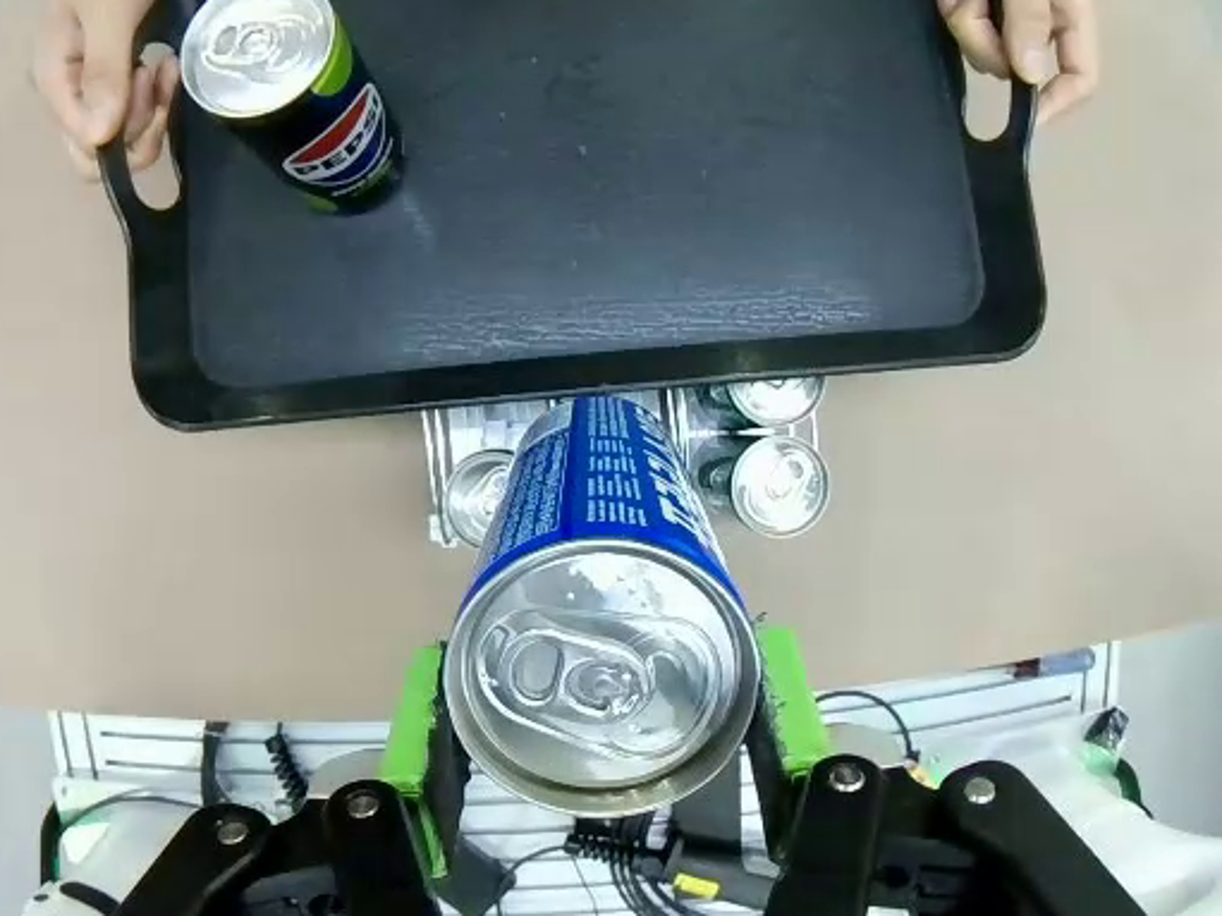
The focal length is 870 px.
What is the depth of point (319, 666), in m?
0.57
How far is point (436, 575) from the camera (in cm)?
57.1
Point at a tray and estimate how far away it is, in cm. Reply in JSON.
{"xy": [634, 127], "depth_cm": 35.0}
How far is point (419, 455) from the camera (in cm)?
56.9
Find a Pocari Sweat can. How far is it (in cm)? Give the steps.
Pixel: (601, 632)
Opposite edges: (444, 678), (723, 560)
Size in pixels = sqrt((723 - 444)^2 + (678 - 560)^2) = 303 px
Actual size: about 4.7 cm
Depth = focal length * actual size / size in pixels = 870 * 4.7 / 303 = 13.5 cm
